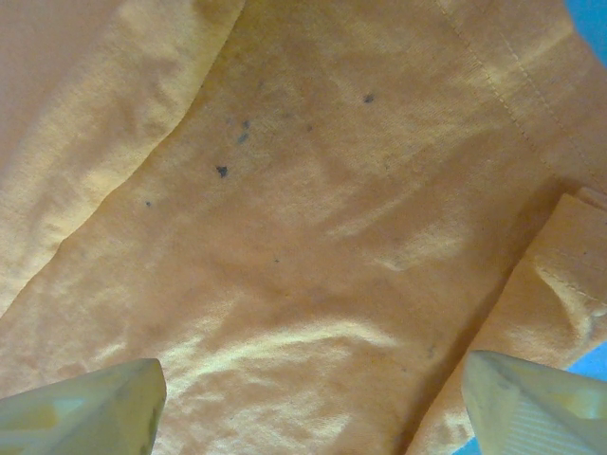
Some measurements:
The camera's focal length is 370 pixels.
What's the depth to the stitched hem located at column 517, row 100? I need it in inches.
around 4.0 in
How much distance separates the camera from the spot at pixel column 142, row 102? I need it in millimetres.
around 131 mm
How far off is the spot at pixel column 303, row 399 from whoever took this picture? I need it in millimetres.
around 148 mm
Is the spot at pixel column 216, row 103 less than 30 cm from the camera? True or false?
true
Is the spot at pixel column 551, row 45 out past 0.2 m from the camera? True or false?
false
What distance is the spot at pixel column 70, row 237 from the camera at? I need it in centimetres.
around 16.0 cm
